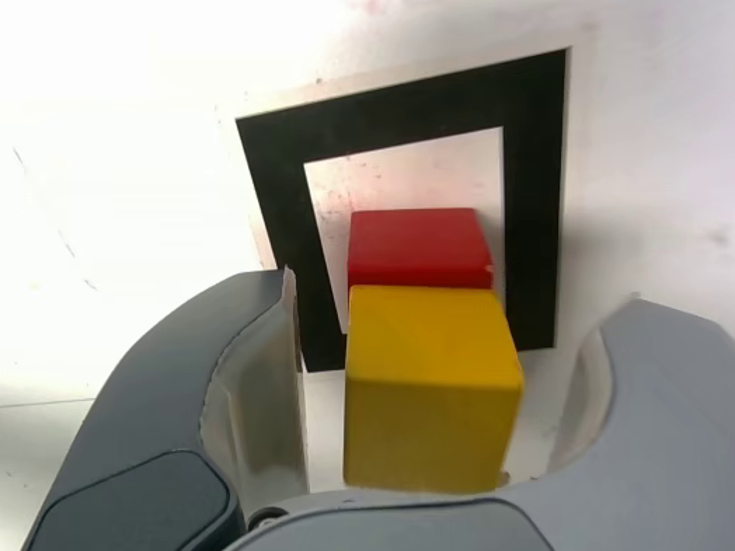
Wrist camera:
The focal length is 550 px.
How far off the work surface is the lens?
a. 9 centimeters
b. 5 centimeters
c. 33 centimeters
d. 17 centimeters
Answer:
d
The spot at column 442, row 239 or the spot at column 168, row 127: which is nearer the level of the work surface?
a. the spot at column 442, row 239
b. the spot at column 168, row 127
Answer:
b
